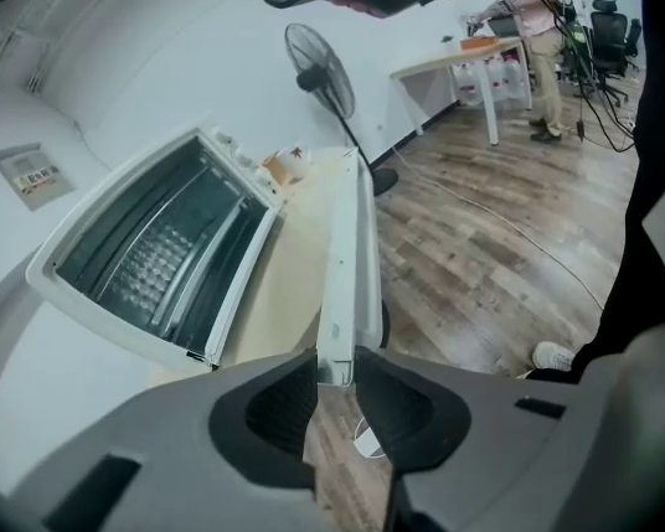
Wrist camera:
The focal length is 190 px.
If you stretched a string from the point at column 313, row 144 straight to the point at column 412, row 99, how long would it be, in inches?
approx. 49.9 inches
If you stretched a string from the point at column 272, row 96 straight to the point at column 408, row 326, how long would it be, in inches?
approx. 75.2 inches
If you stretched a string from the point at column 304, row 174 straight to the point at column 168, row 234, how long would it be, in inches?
approx. 16.3 inches
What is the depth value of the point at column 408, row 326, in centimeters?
approx. 87.7 centimeters
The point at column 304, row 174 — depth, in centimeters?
approx. 50.7 centimeters
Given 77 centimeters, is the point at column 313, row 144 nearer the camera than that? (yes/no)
no
